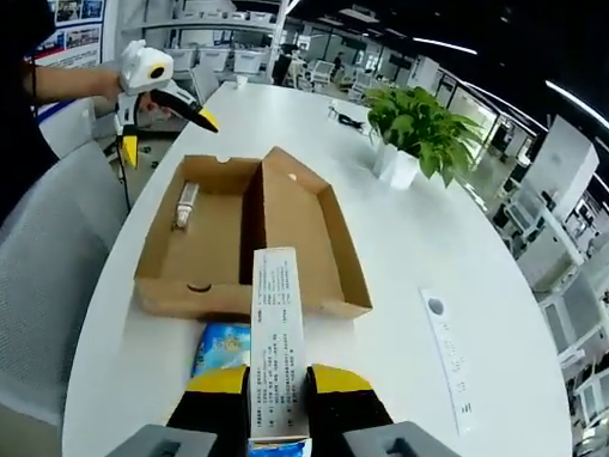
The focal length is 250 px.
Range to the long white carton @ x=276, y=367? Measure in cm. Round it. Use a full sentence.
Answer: In this image, the depth of the long white carton @ x=276, y=367 is roughly 11 cm.
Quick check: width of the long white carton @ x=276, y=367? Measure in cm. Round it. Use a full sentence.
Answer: Measured across, the long white carton @ x=276, y=367 comes to 3 cm.
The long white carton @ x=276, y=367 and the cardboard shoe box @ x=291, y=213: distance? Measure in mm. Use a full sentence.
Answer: Going straight from the long white carton @ x=276, y=367 to the cardboard shoe box @ x=291, y=213 covers 327 mm.
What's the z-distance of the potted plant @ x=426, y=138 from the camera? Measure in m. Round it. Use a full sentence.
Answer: The z-distance from the camera to the potted plant @ x=426, y=138 is 0.54 m.
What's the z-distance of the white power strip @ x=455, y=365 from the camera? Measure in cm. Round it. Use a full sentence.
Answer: The distance from the camera to the white power strip @ x=455, y=365 is 34 cm.
